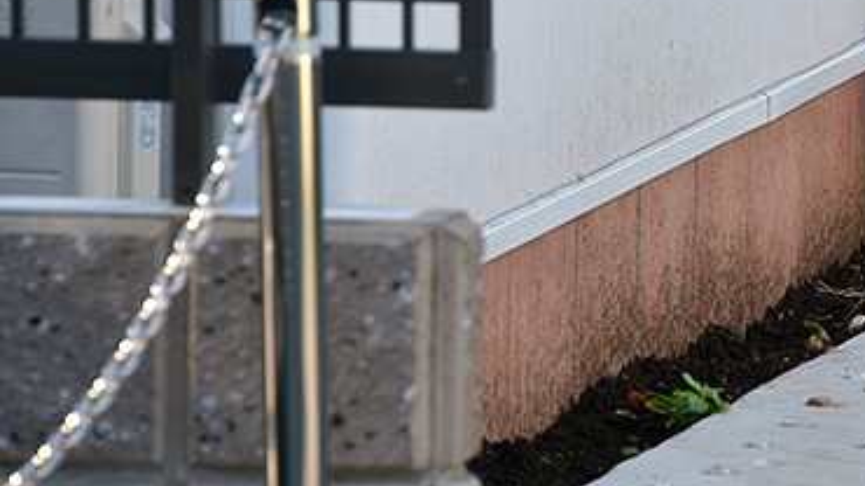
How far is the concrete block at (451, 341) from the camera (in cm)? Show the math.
Edge pixels: (456, 213), (454, 467)
Actual size ≈ 38.3 cm
Apparent size = √((456 − 454)² + (467 − 213)²) = 254 px
Focal length ≈ 6430 px
Distance = focal length × actual size / apparent size = 6430 × 38.3 / 254 = 969.6 cm
